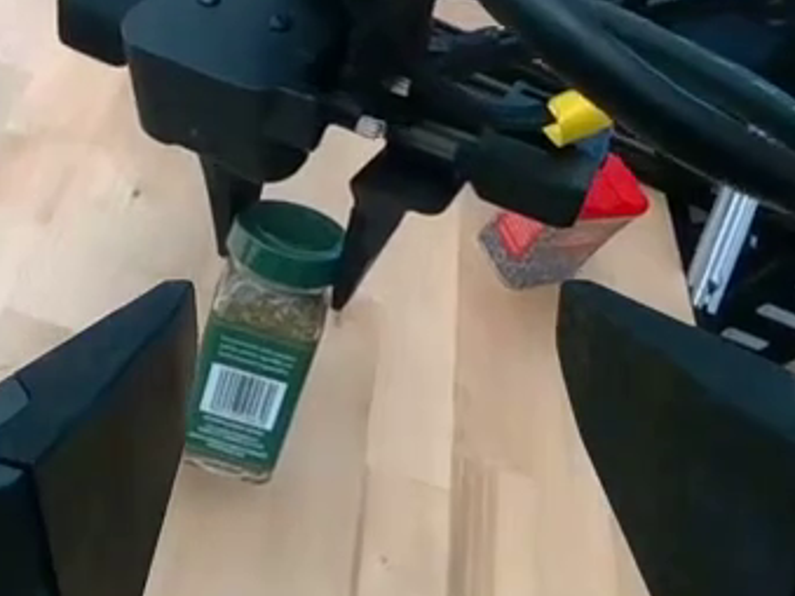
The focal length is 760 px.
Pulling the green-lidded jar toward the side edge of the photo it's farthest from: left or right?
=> right
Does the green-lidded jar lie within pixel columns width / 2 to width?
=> no
